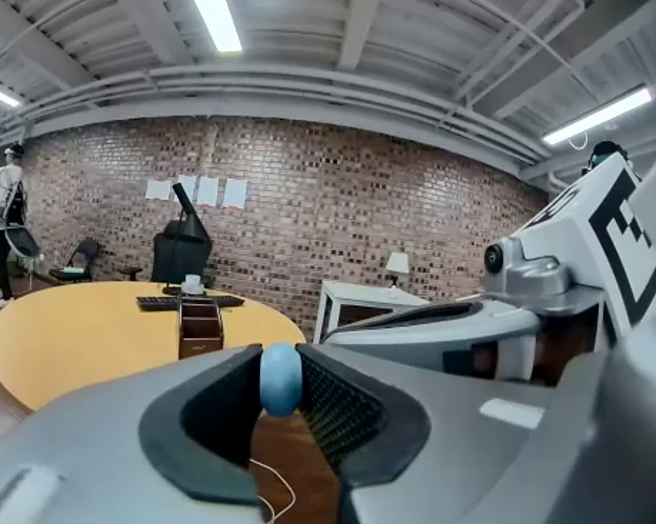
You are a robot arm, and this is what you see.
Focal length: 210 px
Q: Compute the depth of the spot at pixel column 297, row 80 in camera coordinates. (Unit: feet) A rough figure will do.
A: ~5 feet
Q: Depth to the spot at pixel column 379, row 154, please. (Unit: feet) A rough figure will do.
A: ~7 feet
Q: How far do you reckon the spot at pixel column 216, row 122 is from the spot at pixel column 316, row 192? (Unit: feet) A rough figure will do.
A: ~4 feet
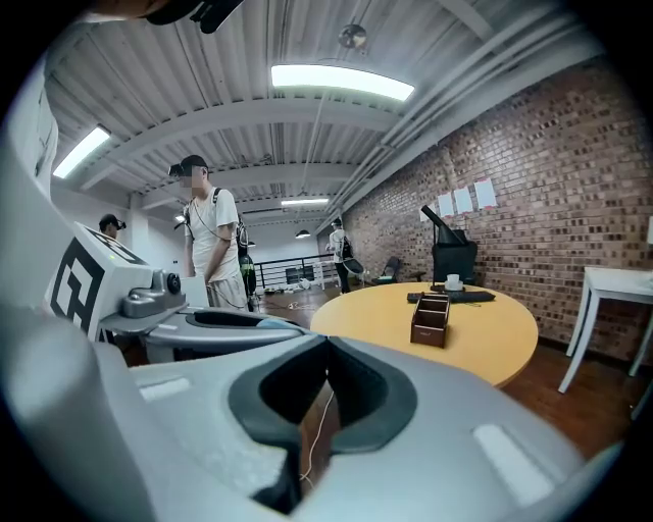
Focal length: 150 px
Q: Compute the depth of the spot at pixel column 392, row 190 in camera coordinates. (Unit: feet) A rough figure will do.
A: ~9 feet
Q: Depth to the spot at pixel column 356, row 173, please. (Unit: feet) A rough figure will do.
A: ~9 feet
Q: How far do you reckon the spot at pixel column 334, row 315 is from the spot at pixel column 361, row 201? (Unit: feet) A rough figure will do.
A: ~12 feet
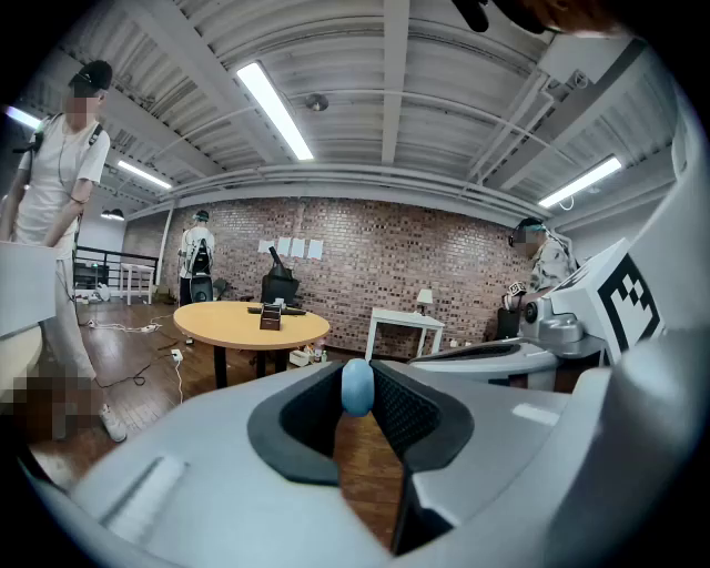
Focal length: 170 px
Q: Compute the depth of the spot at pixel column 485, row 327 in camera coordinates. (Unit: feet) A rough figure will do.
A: ~7 feet
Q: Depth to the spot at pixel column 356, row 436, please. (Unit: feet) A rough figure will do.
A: ~3 feet
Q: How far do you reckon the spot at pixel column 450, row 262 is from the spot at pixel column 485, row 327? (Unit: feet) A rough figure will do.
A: ~4 feet
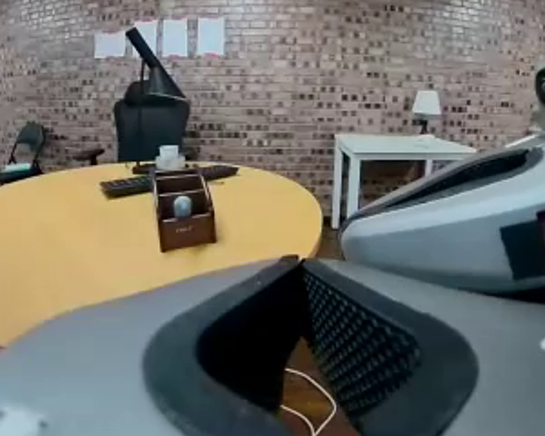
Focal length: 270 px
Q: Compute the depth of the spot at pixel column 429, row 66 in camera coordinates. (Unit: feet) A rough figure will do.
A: ~6 feet
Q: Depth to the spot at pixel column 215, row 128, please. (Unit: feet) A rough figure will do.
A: ~7 feet
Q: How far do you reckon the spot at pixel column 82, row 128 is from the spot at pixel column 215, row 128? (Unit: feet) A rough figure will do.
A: ~4 feet
